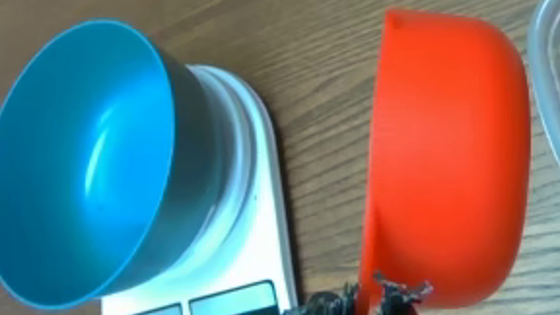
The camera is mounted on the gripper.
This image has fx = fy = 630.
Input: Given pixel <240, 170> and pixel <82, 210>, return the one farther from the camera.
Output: pixel <82, 210>
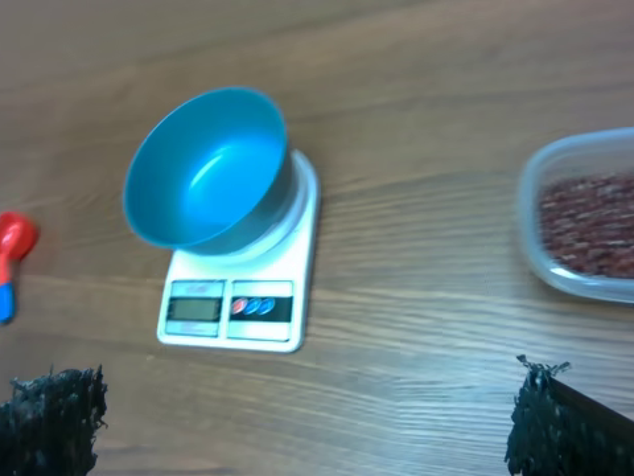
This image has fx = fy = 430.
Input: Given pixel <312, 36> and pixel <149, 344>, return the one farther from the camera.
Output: pixel <312, 36>
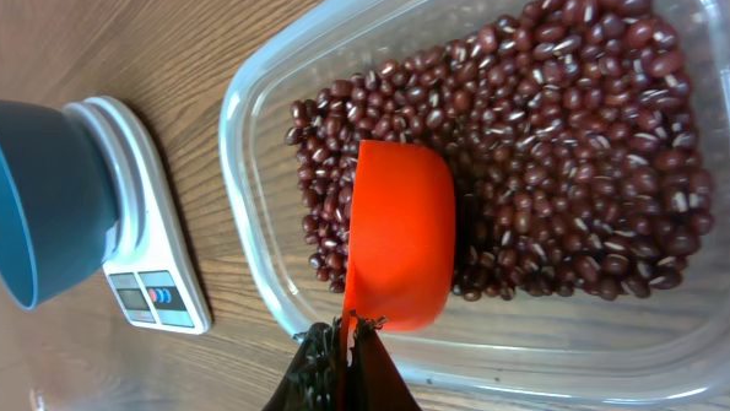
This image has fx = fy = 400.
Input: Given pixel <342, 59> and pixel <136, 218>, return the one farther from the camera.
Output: pixel <136, 218>
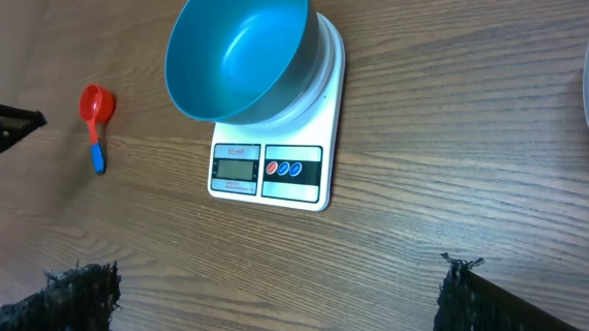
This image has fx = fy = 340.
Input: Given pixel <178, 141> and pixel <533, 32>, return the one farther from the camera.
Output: pixel <178, 141>
